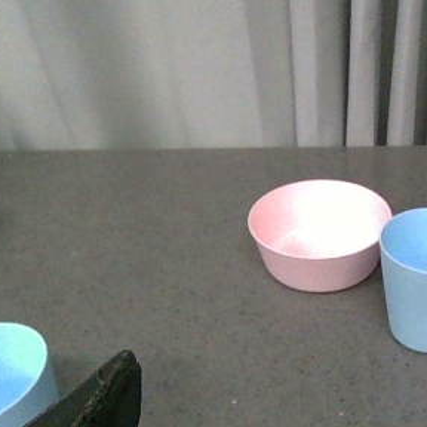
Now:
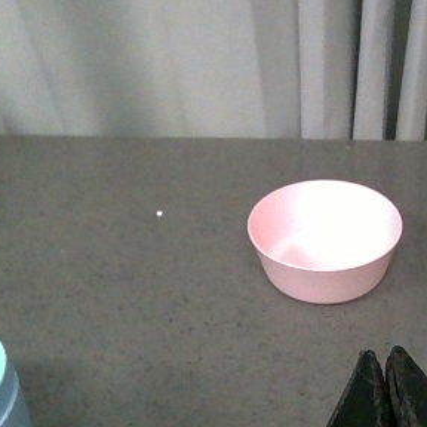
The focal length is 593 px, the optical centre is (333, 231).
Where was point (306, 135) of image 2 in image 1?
[301, 143]
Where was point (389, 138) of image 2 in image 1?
[380, 144]
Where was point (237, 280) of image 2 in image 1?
[239, 274]
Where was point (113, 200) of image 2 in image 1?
[120, 207]
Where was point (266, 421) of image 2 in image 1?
[268, 396]
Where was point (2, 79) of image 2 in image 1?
[13, 97]
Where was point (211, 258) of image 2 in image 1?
[214, 255]
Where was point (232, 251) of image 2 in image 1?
[233, 248]
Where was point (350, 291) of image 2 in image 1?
[346, 279]
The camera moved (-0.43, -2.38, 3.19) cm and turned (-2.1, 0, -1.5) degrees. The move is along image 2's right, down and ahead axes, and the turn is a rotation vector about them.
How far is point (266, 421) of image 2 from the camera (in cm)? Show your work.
Same point in image 1: (268, 396)
Lens distortion: small
Corrected for the turn = (268, 396) rotated by (2.1, 0, 1.5) degrees = (265, 371)
Shift in y = 371 - 421 = -50 px
Pixels from centre = 371 - 231 = 140 px
Depth = (focal length * move down - pixels from centre * move ahead) / shift = (593 * (-2.38) - 140 * 3.19) / (-50) = (-1411.34 - 446.6) / (-50) = -1857.94 / (-50) = 37.2 cm
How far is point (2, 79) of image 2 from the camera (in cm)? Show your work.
Same point in image 1: (13, 97)
Lens distortion: too large to triangulate
Depth ~ 65.5 cm
